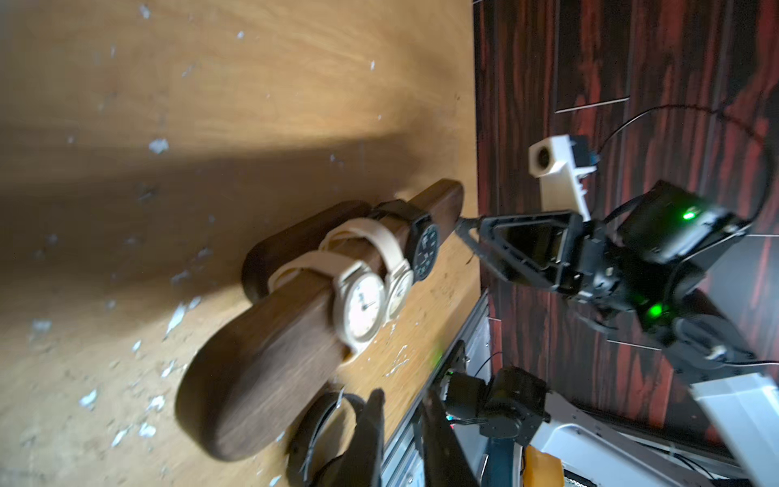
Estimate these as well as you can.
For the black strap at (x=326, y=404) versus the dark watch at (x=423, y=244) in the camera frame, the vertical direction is down.
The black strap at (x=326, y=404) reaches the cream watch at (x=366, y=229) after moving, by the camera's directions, 0.042 m right, 0.133 m up and 0.071 m back.
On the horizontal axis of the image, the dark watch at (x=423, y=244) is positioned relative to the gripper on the right.
